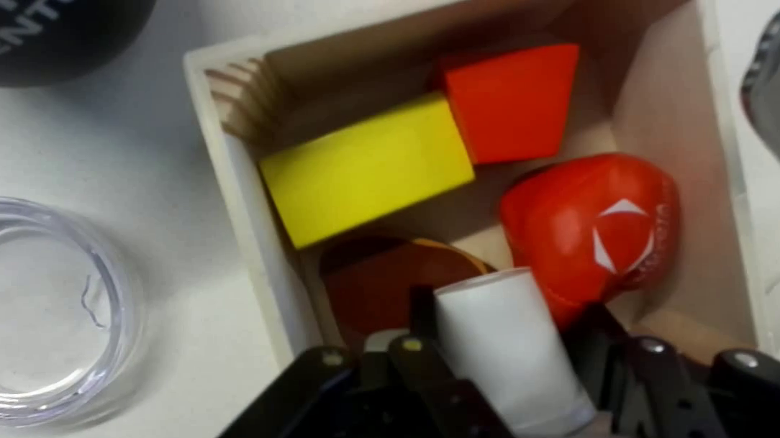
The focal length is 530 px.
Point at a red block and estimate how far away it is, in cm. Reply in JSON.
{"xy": [514, 105], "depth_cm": 16.0}
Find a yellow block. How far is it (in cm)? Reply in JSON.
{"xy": [370, 168], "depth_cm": 16.1}
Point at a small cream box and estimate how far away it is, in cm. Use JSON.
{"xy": [686, 150], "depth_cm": 16.3}
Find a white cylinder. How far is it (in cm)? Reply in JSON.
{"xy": [506, 346], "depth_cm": 14.5}
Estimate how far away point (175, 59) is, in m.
0.181
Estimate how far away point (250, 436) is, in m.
0.094
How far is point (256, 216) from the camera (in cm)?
14.1
